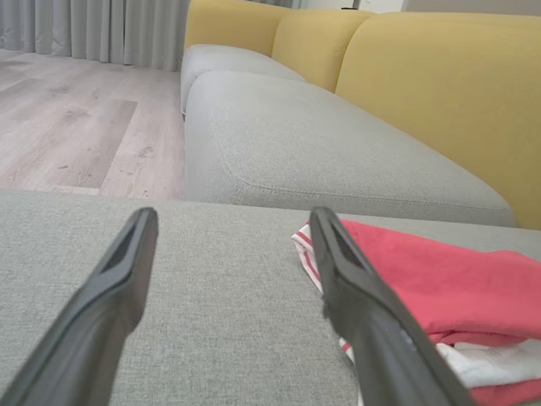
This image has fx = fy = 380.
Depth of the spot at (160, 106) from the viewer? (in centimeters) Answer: Roughly 216.0 cm
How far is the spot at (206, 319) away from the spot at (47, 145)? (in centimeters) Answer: Roughly 141.0 cm
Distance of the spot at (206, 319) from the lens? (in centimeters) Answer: Roughly 24.4 cm
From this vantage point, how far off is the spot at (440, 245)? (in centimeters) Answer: Roughly 30.1 cm
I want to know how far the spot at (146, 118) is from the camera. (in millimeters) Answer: Roughly 1904 mm
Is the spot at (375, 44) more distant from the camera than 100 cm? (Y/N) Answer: Y
